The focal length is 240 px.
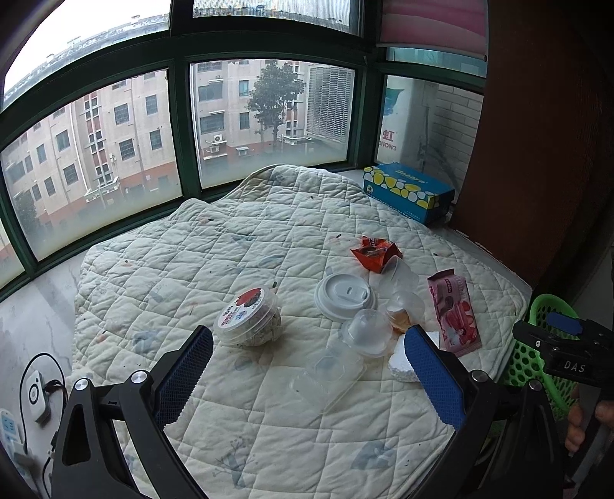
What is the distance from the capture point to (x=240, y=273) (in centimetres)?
39.3

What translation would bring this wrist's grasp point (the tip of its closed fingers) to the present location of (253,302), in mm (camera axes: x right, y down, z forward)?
(-64, 14, 145)

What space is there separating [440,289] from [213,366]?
0.32 metres

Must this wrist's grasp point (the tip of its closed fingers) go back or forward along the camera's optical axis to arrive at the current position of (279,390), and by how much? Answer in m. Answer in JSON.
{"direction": "forward", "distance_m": 0.115}

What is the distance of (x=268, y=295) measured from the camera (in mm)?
282

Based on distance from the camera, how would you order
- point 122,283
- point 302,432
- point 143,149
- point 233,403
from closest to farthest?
1. point 302,432
2. point 233,403
3. point 122,283
4. point 143,149

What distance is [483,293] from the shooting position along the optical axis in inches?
14.17

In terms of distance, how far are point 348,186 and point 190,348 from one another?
63.2cm

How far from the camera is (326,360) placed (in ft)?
0.91

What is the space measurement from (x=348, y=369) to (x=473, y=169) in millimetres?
516

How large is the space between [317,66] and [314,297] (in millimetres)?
708

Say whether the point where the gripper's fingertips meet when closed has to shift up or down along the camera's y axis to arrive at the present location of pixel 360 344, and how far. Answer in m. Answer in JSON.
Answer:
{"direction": "down", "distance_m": 0.066}

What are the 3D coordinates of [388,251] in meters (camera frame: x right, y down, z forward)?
(0.148, -0.018, 0.409)

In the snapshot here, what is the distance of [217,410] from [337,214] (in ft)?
1.56

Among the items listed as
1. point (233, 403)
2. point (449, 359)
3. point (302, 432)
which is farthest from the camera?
point (233, 403)

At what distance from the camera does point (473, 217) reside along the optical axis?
47.3cm

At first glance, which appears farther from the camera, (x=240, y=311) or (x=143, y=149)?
(x=143, y=149)

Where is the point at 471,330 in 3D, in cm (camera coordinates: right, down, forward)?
(24.5, 10.3, 27.8)

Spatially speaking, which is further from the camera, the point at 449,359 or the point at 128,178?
the point at 128,178

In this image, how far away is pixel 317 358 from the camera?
28.0cm

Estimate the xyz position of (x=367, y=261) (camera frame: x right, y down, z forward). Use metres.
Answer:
(0.104, 0.000, 0.397)

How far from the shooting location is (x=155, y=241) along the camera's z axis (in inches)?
17.84

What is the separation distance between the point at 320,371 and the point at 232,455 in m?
0.15

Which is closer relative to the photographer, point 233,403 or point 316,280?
point 233,403

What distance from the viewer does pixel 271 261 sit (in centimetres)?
42.0

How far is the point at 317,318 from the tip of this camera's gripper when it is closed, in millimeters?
204

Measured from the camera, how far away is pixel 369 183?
63.6 cm
